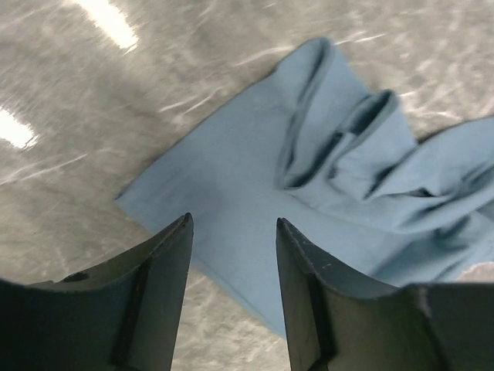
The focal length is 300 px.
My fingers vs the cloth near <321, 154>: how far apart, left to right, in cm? right by 6.5 cm
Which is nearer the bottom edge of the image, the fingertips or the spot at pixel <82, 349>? the spot at pixel <82, 349>
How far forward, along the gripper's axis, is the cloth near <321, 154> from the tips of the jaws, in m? 0.093 m
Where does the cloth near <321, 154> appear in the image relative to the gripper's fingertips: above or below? above
